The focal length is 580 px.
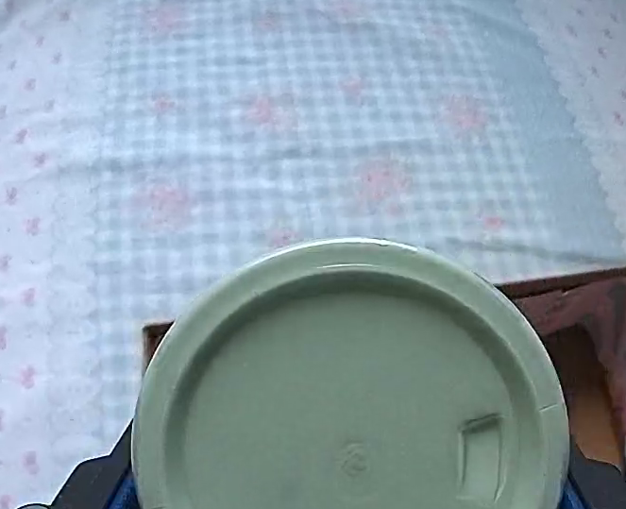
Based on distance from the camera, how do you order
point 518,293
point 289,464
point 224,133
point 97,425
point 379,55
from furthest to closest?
1. point 379,55
2. point 224,133
3. point 97,425
4. point 518,293
5. point 289,464

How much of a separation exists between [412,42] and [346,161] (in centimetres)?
15.5

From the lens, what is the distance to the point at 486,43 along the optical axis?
53.3 cm

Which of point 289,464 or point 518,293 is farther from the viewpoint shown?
point 518,293

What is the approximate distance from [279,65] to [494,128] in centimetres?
19.9

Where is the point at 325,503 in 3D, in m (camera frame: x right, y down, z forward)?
(0.001, 0.037, 0.081)

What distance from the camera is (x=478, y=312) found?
84mm

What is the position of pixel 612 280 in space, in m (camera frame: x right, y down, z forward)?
(0.193, 0.017, 0.341)

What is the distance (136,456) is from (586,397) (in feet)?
1.28

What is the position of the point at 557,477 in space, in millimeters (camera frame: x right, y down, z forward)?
(37, 34, 79)

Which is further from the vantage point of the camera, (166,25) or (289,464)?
(166,25)

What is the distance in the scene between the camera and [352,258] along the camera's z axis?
0.278 ft

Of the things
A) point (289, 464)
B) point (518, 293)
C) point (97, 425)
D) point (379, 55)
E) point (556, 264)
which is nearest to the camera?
point (289, 464)

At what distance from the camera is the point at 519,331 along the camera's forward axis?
83mm

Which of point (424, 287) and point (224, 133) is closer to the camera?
point (424, 287)

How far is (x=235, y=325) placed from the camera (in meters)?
0.08

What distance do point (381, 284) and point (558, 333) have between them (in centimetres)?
36.8

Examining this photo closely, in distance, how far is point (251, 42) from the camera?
51.3cm

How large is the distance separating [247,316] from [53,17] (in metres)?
0.57

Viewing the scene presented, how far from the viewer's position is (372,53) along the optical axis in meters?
0.52

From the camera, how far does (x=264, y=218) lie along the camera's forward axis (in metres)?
0.44

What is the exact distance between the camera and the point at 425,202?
1.478ft
